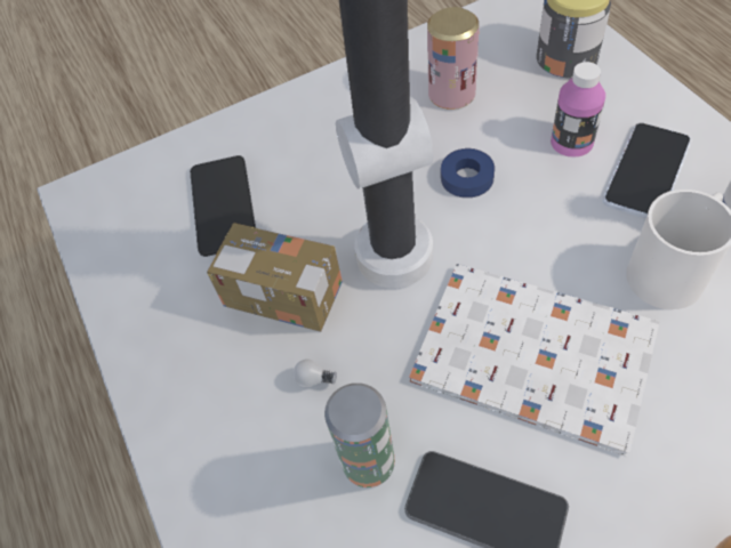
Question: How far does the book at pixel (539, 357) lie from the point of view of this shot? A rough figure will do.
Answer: 73 cm

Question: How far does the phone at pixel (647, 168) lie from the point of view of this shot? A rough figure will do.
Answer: 87 cm

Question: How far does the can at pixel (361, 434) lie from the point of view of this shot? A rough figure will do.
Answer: 58 cm

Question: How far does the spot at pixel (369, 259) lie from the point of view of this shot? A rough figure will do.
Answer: 80 cm

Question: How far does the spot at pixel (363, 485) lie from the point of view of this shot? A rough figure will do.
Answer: 68 cm

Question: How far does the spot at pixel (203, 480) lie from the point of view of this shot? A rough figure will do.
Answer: 70 cm

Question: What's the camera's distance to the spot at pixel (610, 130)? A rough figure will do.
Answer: 92 cm

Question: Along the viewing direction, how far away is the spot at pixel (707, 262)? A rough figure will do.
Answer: 69 cm

